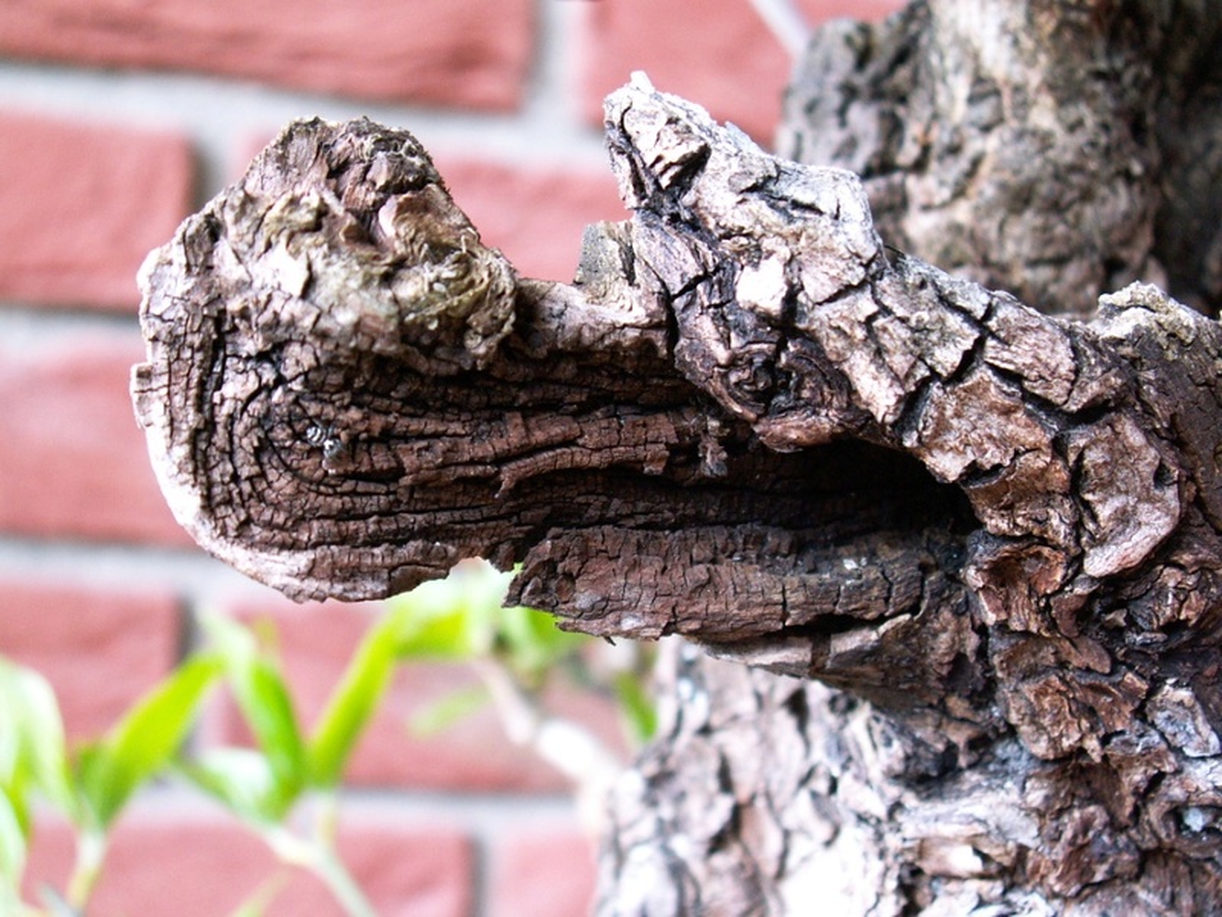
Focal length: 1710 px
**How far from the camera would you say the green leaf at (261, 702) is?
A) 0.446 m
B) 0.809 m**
A)

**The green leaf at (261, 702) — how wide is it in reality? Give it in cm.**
1.3 cm.

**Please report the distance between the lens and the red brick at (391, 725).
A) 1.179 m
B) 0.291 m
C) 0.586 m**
C)

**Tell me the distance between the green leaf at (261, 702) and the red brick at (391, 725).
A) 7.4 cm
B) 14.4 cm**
B)

